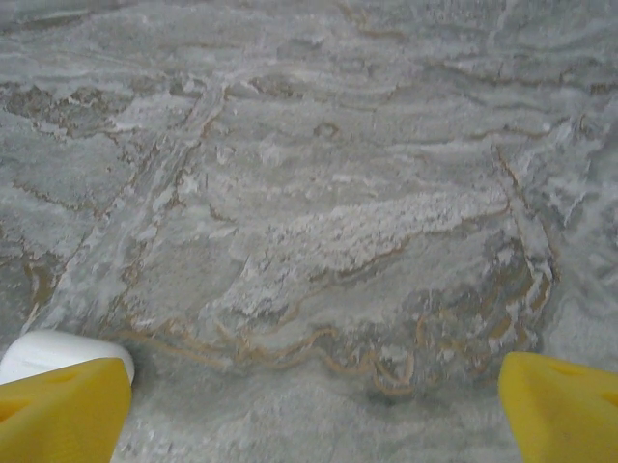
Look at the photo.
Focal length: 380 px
Prompt: Tell me if the surface at (313, 434) is beyond 20 cm from the camera.
Response: Nope

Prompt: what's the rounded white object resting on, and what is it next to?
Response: it's on the grey stone-look surface, next to the left yellow gripper finger.

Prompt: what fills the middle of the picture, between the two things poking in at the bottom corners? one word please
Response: stone

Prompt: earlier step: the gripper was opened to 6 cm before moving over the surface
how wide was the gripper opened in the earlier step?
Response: 6 cm

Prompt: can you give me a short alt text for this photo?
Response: yellow gripper over veined grey stone surface

